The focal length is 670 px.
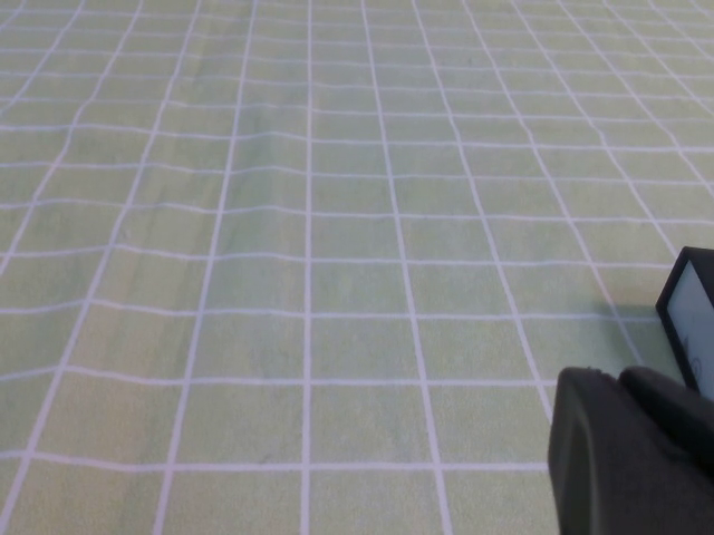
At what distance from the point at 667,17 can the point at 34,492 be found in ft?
2.21

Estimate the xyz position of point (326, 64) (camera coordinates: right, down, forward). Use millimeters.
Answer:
(-21, -165, 525)

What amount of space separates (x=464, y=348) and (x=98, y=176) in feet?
0.75

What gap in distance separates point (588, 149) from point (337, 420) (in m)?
0.28

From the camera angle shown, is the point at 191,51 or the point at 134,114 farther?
the point at 191,51

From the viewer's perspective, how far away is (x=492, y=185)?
0.41 metres

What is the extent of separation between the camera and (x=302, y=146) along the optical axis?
42.7 centimetres

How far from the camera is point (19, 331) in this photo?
29.2cm

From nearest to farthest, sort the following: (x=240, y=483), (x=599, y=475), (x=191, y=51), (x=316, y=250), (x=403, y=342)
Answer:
(x=599, y=475), (x=240, y=483), (x=403, y=342), (x=316, y=250), (x=191, y=51)

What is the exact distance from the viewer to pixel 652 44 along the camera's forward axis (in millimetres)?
598

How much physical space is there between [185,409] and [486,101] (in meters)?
0.33

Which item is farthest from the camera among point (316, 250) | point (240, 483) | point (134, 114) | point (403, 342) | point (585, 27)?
point (585, 27)

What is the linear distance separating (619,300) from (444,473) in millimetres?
140

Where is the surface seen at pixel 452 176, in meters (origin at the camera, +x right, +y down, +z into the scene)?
(0.060, -0.061, 0.410)

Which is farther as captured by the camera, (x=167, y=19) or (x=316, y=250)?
(x=167, y=19)

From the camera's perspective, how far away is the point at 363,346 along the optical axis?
11.70 inches

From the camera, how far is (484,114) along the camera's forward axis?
1.558ft

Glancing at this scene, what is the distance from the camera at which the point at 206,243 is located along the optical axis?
345mm

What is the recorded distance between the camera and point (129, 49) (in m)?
0.52

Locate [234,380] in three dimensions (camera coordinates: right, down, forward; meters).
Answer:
(-0.049, 0.043, 0.278)

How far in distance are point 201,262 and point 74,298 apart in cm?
6.0

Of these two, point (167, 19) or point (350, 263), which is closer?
point (350, 263)

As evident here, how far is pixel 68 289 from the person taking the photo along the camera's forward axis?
1.029ft
